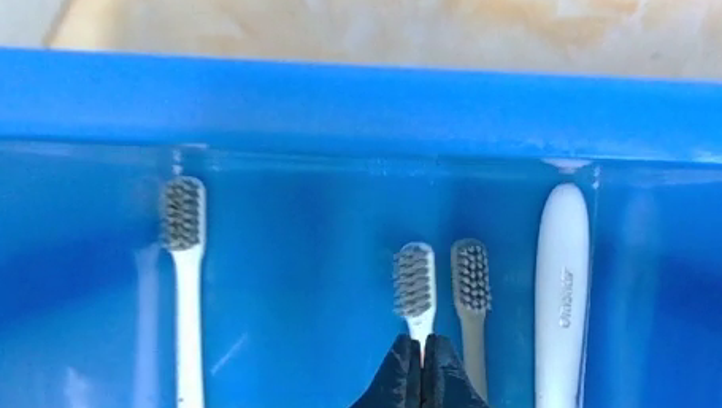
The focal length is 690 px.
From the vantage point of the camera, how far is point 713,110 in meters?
0.093

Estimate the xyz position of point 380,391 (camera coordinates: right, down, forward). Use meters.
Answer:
(0.003, 0.030, 0.108)

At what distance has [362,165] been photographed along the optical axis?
0.205 metres

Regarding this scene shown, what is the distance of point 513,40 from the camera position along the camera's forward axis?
20.4 cm

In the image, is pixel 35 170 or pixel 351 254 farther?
pixel 351 254

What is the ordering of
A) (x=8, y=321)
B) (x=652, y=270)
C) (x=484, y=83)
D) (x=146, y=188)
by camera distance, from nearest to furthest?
1. (x=484, y=83)
2. (x=8, y=321)
3. (x=652, y=270)
4. (x=146, y=188)

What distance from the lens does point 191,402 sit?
0.206 metres

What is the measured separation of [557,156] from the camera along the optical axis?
95mm

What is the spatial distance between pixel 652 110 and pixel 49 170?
0.361ft

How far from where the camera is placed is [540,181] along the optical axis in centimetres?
20.4

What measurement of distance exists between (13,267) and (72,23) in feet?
0.355

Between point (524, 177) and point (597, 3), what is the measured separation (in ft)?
0.181

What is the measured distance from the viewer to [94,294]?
16.2cm

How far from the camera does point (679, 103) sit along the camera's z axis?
0.094m

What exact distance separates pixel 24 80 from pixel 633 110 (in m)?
0.084

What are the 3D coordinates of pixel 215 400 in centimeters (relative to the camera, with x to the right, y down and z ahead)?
(-4.4, 6.0, 21.0)

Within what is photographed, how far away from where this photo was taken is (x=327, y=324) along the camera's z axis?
0.208 meters

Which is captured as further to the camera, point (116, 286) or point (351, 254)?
point (351, 254)

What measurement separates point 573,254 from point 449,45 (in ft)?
0.234

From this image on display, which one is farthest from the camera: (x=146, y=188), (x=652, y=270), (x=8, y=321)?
(x=146, y=188)

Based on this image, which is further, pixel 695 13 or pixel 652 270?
pixel 695 13

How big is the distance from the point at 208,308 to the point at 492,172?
0.310ft

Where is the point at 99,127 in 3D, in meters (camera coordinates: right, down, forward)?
(-0.036, -0.010, 0.100)
